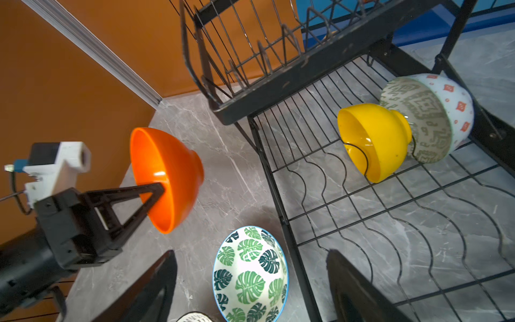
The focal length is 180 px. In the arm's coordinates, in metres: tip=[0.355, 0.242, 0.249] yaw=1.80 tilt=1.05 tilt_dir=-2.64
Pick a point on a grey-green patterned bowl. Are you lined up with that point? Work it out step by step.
Grey-green patterned bowl: at (429, 116)
Where the gripper would land if lowered vertically: (317, 267)
Offset right in the picture ≈ 0.197 m
Offset up in the picture ≈ 0.183 m
Picture right, in the arm's axes = (cos(yaw), sin(yaw)) = (cos(1.80), sin(1.80)) = (-0.227, 0.974)
Picture up, in the arm's axes = (-sin(yaw), cos(yaw)) = (-0.974, -0.227)
Move = offset right × picture right + offset up × picture up = 0.197 × (-0.227, 0.974) + 0.183 × (-0.974, -0.227) = (-0.223, 0.150) m
Target = tip + move = (0.355, 0.242) + (-0.223, 0.150) = (0.132, 0.392) m
Distance to move = √((-0.223)² + 0.150²) = 0.269 m
Lined up (within 0.02 m)? 0.269 ≥ 0.02, so no
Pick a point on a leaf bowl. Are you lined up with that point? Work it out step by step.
Leaf bowl: at (250, 273)
Where the gripper would land if lowered vertically: (317, 267)
Offset right in the picture ≈ -0.109 m
Offset up in the picture ≈ -0.008 m
Picture right, in the arm's axes = (cos(yaw), sin(yaw)) = (cos(1.80), sin(1.80)) = (-0.227, 0.974)
Picture up, in the arm's axes = (-sin(yaw), cos(yaw)) = (-0.974, -0.227)
Move = offset right × picture right + offset up × picture up = -0.109 × (-0.227, 0.974) + (-0.008) × (-0.974, -0.227) = (0.033, -0.104) m
Target = tip + move = (0.355, 0.242) + (0.033, -0.104) = (0.388, 0.138) m
Distance to move = √(0.033² + (-0.104)²) = 0.109 m
Lined up (within 0.02 m)? 0.109 ≥ 0.02, so no
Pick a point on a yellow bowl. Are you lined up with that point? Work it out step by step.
Yellow bowl: at (373, 139)
Where the gripper would land if lowered vertically: (317, 267)
Offset right in the picture ≈ 0.100 m
Offset up in the picture ≈ 0.122 m
Picture right, in the arm's axes = (cos(yaw), sin(yaw)) = (cos(1.80), sin(1.80)) = (-0.227, 0.974)
Picture up, in the arm's axes = (-sin(yaw), cos(yaw)) = (-0.974, -0.227)
Move = offset right × picture right + offset up × picture up = 0.100 × (-0.227, 0.974) + 0.122 × (-0.974, -0.227) = (-0.142, 0.070) m
Target = tip + move = (0.355, 0.242) + (-0.142, 0.070) = (0.213, 0.312) m
Distance to move = √((-0.142)² + 0.070²) = 0.158 m
Lined up (within 0.02 m)? 0.158 ≥ 0.02, so no
